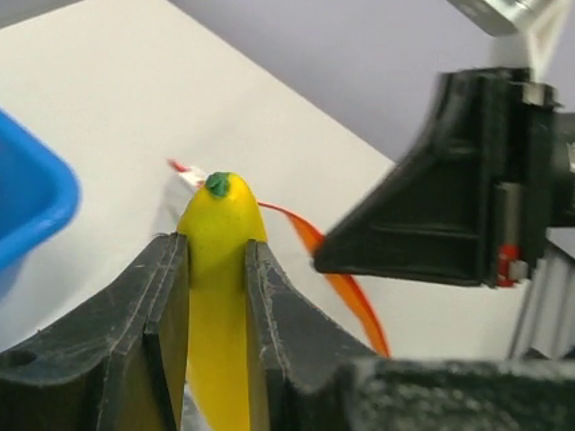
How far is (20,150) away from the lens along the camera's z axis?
407 millimetres

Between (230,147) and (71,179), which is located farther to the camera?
(230,147)

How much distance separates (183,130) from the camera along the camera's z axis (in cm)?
68.2

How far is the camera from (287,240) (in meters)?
0.637

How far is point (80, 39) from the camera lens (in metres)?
0.709

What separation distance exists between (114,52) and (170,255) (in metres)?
0.664

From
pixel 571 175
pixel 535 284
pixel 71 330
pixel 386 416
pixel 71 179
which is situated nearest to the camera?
pixel 386 416

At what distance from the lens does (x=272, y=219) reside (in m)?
0.647

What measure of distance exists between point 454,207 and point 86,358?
234 millimetres

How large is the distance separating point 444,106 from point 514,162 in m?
0.044

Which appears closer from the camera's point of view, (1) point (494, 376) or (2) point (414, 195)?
(1) point (494, 376)

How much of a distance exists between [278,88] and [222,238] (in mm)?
709

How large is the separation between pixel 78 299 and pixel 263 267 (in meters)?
0.418

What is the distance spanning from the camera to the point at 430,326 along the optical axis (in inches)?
25.36

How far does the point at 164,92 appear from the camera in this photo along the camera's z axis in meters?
0.711

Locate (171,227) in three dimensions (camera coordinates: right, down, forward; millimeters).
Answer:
(-119, 12, 583)

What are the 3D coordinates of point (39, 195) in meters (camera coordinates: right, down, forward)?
(-0.182, -0.015, 0.409)

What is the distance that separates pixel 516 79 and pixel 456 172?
0.158ft

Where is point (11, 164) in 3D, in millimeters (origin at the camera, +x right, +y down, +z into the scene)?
(-209, -38, 417)

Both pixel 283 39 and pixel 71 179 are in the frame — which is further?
pixel 283 39

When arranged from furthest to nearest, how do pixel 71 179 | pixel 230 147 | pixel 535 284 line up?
pixel 535 284 > pixel 230 147 > pixel 71 179

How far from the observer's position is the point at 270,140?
735mm

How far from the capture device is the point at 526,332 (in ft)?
2.305
